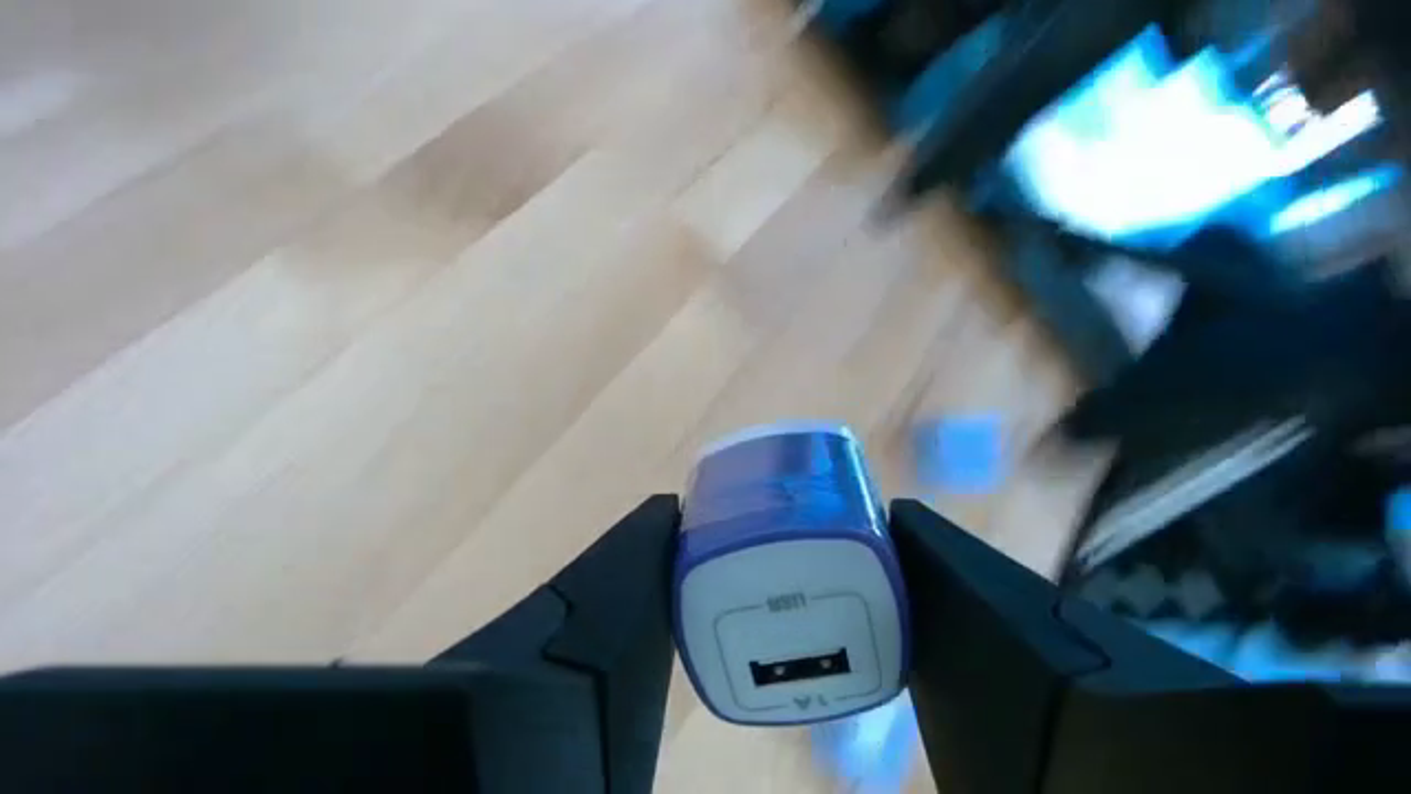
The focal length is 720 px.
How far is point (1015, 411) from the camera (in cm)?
51.9
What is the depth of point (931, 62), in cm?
46.5
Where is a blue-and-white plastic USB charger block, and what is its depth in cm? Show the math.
Position in the image: (790, 596)
Edges: (676, 584), (898, 565)
Size in the image = √((898 − 676)² + (584 − 565)²) = 223 px
Physical size ≈ 2.6 cm
Distance = focal length × physical size ÷ size in the image = 720 × 2.6 ÷ 223 = 8.4 cm
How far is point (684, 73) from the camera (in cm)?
41.8
